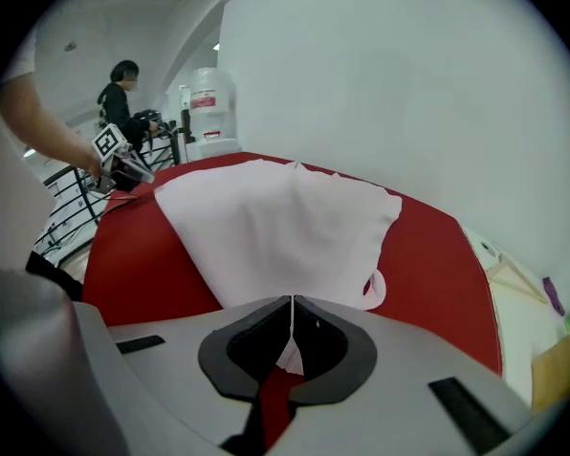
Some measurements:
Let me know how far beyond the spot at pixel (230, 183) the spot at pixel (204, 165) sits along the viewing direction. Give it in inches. 8.6 in.
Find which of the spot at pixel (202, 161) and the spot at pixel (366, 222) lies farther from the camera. The spot at pixel (202, 161).
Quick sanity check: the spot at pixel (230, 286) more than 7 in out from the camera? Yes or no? No.
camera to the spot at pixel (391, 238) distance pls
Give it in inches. 8.6 in.
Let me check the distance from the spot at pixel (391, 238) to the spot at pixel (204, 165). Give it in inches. 28.5 in.
